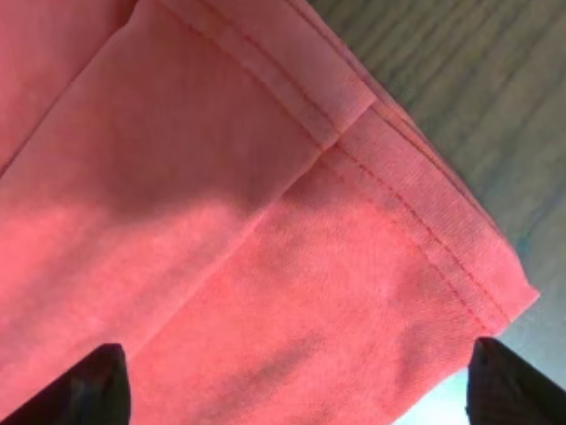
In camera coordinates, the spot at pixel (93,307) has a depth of 160 mm.
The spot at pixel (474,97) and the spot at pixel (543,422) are 103 mm apart.
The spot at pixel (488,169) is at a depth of 158 mm.
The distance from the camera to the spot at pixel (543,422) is 71 mm.
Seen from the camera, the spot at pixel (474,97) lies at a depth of 155 mm.
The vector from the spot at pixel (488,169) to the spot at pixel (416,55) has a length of 37 mm.
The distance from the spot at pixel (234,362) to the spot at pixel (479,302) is 68 mm.
